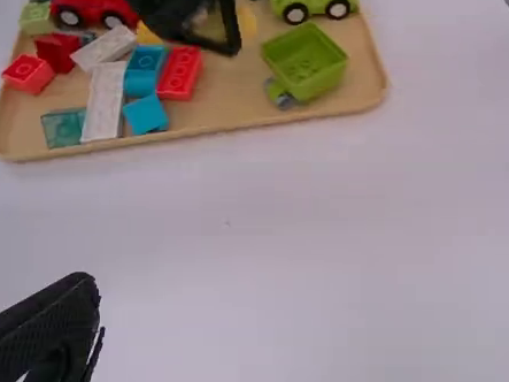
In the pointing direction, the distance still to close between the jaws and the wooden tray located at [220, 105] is 0.337 meters.
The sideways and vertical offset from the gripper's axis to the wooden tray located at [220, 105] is 0.093 meters left and 0.097 meters down.
